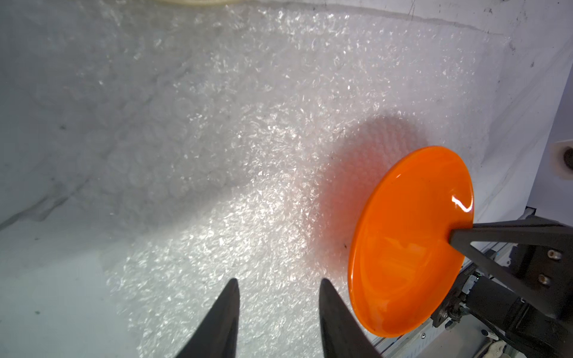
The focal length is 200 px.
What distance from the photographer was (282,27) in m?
0.116

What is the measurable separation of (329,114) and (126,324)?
0.590 feet

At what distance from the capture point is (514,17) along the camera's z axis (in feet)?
0.728

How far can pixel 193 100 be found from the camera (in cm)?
10.6

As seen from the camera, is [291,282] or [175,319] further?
[291,282]

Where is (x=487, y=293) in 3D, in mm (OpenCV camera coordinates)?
(346, 186, 339)

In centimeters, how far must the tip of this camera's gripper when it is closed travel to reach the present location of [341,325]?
3.5

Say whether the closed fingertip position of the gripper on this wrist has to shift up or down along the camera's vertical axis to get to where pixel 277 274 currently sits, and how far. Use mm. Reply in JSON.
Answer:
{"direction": "down", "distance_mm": 24}

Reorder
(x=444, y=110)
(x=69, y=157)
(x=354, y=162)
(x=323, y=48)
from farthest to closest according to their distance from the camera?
(x=444, y=110), (x=354, y=162), (x=323, y=48), (x=69, y=157)

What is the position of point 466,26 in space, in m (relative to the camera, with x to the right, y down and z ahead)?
(0.174, -0.133, 0.189)

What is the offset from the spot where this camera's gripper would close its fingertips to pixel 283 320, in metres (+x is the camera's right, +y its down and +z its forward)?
(0.000, 0.070, 0.083)

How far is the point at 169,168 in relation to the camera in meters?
0.109

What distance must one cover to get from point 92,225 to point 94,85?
6.3 centimetres

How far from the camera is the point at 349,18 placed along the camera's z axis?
5.24 inches

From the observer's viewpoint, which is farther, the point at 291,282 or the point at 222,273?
the point at 291,282

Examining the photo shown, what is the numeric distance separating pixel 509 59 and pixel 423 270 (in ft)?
0.852

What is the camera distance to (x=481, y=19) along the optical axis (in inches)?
7.77

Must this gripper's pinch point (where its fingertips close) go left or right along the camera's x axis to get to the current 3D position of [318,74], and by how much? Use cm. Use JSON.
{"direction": "right", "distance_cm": 2.3}

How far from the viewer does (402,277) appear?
0.209 meters

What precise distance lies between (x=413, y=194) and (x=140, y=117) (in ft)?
0.706

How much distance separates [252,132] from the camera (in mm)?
124

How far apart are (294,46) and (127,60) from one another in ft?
0.286

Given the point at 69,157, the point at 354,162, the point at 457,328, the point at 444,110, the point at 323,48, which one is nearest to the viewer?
the point at 69,157

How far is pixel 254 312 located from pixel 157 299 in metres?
0.073

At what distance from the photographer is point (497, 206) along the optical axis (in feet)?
1.130

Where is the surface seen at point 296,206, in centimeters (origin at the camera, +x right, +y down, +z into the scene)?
(0.9, 2.1, 15.3)

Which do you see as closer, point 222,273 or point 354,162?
point 222,273
